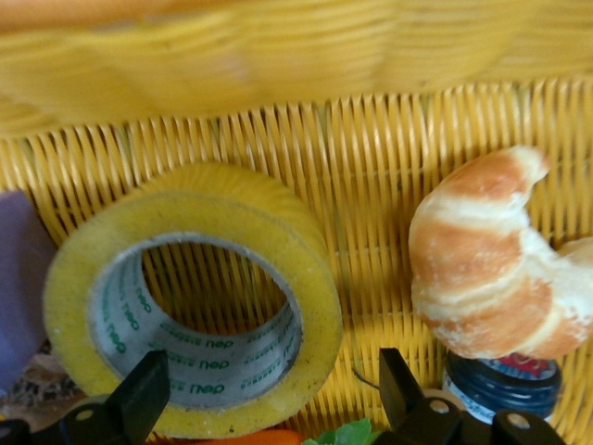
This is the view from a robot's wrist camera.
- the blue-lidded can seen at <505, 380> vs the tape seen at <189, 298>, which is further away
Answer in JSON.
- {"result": "tape"}
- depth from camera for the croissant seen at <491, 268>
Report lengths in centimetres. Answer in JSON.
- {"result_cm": 13.5}
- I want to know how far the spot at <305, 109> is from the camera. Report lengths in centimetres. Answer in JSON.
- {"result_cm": 15.2}
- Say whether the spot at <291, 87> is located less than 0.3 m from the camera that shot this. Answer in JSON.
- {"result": true}
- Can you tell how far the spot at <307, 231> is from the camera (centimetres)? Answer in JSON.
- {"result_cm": 13.6}
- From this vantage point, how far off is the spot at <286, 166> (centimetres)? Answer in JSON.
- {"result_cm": 16.0}
